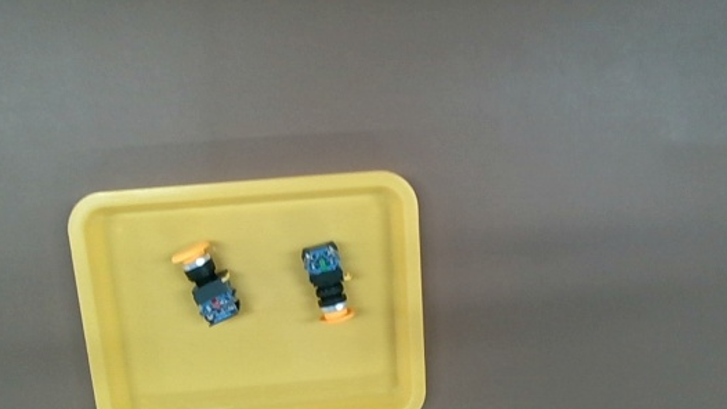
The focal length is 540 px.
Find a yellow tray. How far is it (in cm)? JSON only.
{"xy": [274, 372], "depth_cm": 56.7}
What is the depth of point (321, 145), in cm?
53.2
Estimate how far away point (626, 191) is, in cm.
55.8
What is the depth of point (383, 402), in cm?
56.9
